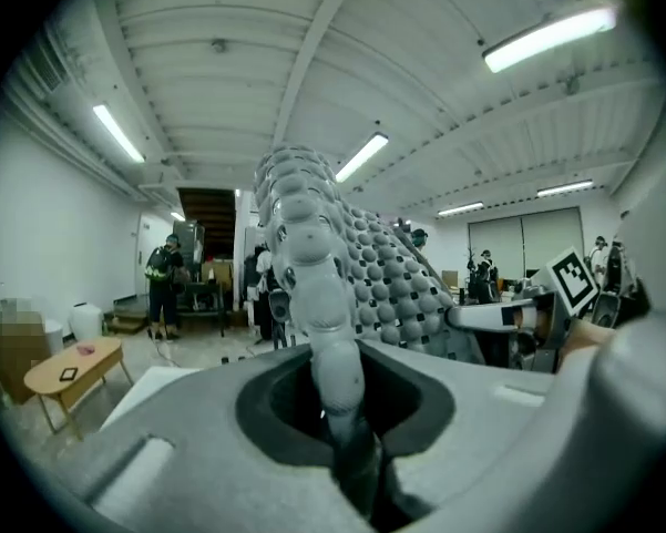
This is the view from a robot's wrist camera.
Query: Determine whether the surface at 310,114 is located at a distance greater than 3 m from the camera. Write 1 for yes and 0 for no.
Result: 0
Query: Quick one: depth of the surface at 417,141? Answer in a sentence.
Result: In camera coordinates, the surface at 417,141 has a depth of 1.88 m.
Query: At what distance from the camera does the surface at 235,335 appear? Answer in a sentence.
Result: The distance between the lens and the surface at 235,335 is 2.55 m.
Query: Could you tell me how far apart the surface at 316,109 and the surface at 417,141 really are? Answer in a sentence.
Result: The actual distance between the surface at 316,109 and the surface at 417,141 is close to 1.47 m.
